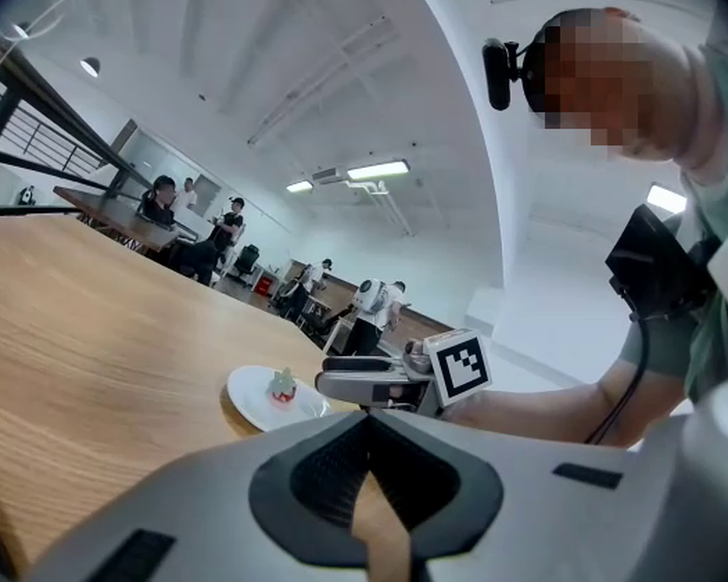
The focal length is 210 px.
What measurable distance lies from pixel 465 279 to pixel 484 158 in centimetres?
222.8

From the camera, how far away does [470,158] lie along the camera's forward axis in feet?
3.89

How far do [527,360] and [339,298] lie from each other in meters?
3.57

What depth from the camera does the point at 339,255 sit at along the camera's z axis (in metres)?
4.89

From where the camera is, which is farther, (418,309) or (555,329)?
(418,309)

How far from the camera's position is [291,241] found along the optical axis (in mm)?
5992

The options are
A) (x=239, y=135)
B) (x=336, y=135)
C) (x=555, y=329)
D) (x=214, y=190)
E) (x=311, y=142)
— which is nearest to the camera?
(x=555, y=329)

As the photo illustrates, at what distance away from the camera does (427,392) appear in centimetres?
19.3

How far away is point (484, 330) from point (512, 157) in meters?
1.99

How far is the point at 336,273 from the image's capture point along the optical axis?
15.470 ft

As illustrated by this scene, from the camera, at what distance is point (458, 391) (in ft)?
0.61

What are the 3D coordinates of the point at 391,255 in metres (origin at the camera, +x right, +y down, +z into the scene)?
(0.540, -0.693, 4.042)

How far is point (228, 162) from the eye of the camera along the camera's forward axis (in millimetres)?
4439

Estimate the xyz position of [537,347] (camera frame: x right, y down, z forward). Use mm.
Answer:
(2168, 676, 2124)

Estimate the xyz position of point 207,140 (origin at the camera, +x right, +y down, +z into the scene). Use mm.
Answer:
(-3915, -3860, 3939)

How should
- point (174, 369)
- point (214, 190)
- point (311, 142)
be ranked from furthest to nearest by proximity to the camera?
point (214, 190)
point (311, 142)
point (174, 369)

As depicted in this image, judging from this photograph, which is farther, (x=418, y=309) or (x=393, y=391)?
(x=418, y=309)

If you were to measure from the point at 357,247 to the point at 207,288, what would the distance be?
4.27 meters

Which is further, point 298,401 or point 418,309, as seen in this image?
point 418,309

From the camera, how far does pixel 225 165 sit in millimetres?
4426

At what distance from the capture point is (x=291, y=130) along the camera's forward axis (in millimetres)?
3581

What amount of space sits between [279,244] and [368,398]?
6298 millimetres

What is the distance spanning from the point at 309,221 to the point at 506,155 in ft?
18.53
